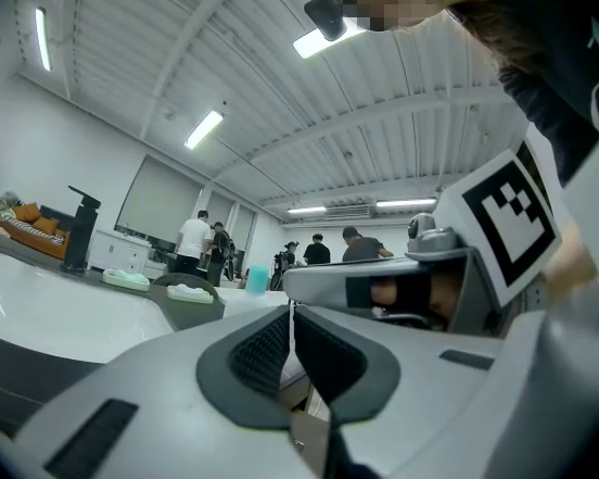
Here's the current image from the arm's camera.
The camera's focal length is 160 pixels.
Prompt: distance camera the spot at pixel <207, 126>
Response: About 181.7 cm

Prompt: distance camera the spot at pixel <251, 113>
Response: About 195.5 cm

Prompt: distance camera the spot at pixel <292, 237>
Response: About 538.0 cm

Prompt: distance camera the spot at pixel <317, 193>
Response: About 401.4 cm

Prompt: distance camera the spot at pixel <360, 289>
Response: About 9.9 cm

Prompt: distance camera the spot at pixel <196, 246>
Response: About 260.0 cm

